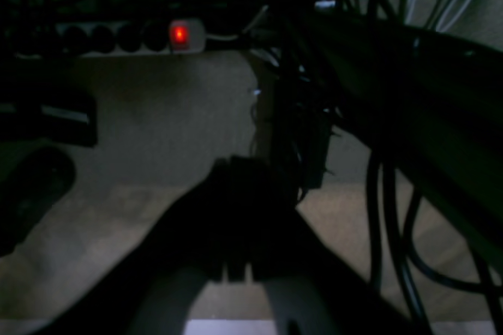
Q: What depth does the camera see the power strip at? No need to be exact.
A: Around 47 centimeters
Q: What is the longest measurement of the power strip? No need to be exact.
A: Around 23 centimeters
